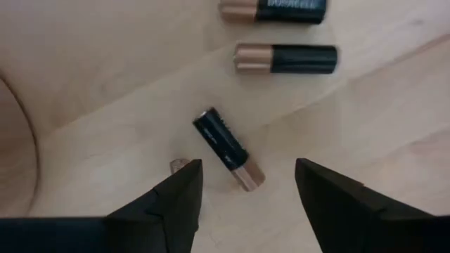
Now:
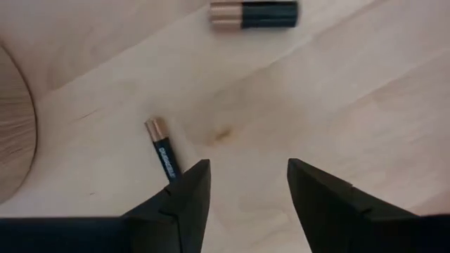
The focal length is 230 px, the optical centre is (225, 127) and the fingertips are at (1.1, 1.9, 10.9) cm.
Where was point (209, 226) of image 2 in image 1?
out of view
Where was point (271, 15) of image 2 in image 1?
[306, 60]
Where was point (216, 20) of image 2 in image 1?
[242, 63]
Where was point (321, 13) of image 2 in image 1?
[362, 56]
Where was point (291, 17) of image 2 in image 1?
[329, 63]
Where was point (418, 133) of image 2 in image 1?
out of view
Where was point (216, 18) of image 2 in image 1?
[243, 61]
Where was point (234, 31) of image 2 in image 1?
[262, 75]
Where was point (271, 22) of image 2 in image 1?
[306, 68]
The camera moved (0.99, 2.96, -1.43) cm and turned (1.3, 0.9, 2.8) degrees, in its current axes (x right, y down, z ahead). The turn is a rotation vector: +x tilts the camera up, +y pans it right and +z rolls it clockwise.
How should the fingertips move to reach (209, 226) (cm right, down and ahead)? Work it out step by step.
Same point in image 1: out of view, so can't triangulate
Estimated depth: about 15.6 cm
Right of the camera = (x - centre x) * depth / focal length = (209 - 225) * 15.6 / 230 = -1.1 cm
Down from the camera = (y - centre y) * depth / focal length = (226 - 127) * 15.6 / 230 = 6.7 cm
Offset = (right, down, depth) - fingertips = (-1.1, 6.7, 15.6) - (1.1, 1.9, 10.9) = (-2.2, 4.8, 4.7) cm
Between the fingers? no
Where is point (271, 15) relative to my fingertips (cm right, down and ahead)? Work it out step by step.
Same point in image 1: (306, 60)
Lens distortion: small
Corrected for the turn = (306, 60) rotated by (-1.3, -0.9, -2.8) degrees = (298, 62)
Shift in y = 62 - 15 = 47 px
Pixels from centre = 62 - 127 = -65 px
Depth = (focal length * move down - pixels from centre * move ahead) / shift = (230 * 2.96 - (-65) * (-1.43)) / 47 = (680.8 - 92.95) / 47 = 587.85 / 47 = 12.5 cm
Right of the camera = (x - centre x) * depth / focal length = (271 - 225) * 12.5 / 230 = 2.5 cm
Down from the camera = (y - centre y) * depth / focal length = (15 - 127) * 12.5 / 230 = -6.1 cm
Offset = (right, down, depth) - fingertips = (2.5, -6.1, 12.5) - (1.1, 1.9, 10.9) = (1.4, -8.0, 1.6) cm
Between the fingers? no
